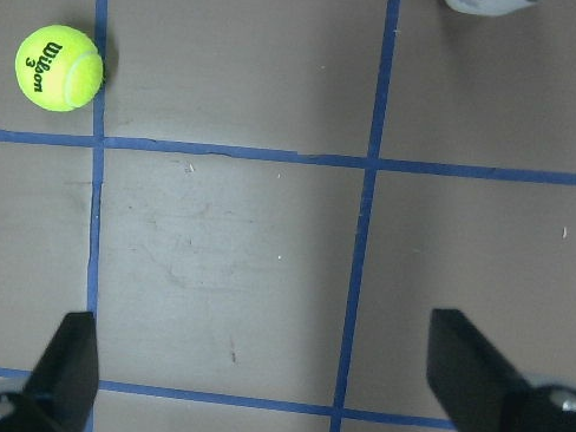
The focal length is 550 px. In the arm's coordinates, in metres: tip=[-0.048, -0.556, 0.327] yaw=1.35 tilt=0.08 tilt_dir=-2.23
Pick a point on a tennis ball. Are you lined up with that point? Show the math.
Tennis ball: pixel (59, 63)
Spot straight below the gripper: (270, 166)
Gap right in the image ≈ -0.157 m
Gap up in the image ≈ 0.086 m
Image right, in the arm's axes = (cos(yaw), sin(yaw)) = (cos(1.35), sin(1.35)) = (0.219, 0.976)
Image up, in the arm's axes = (-sin(yaw), cos(yaw)) = (-0.976, 0.219)
Move = gap right · image right + gap up · image up = -0.157 · (0.219, 0.976) + 0.086 · (-0.976, 0.219) = (-0.118, -0.134) m
New position = tip + move = (-0.048, -0.556) + (-0.118, -0.134) = (-0.166, -0.690) m
Length of the move = √((-0.118)² + (-0.134)²) = 0.179 m
Lined up (within 0.02 m)? 0.179 ≥ 0.02, so no
